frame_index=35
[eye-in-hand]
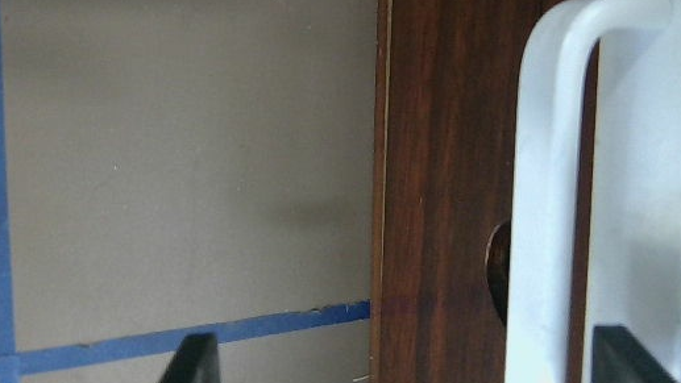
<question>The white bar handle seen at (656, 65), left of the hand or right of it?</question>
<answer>The white bar handle seen at (656, 65)? right.</answer>
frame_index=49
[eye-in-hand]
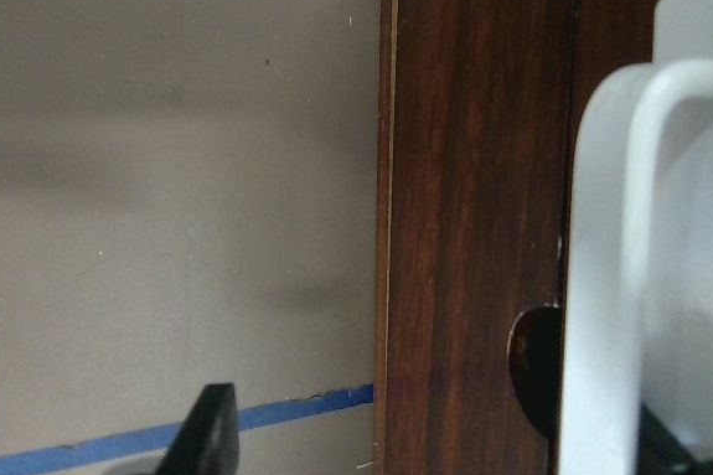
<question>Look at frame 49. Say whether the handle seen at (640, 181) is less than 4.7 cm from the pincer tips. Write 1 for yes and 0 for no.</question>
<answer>0</answer>
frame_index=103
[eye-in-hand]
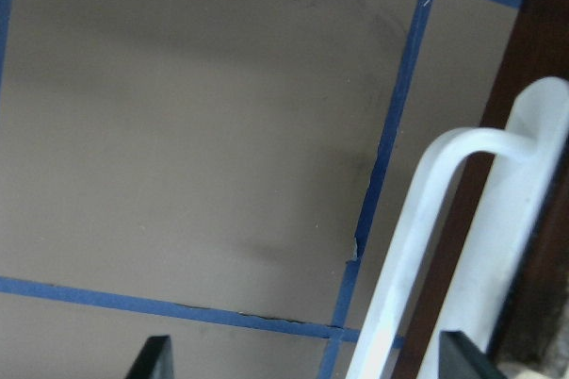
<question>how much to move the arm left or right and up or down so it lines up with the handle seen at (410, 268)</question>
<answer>3.4 cm right and 3.2 cm up to line up with the handle seen at (410, 268).</answer>
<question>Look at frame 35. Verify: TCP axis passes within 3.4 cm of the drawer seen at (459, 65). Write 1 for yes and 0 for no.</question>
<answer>0</answer>
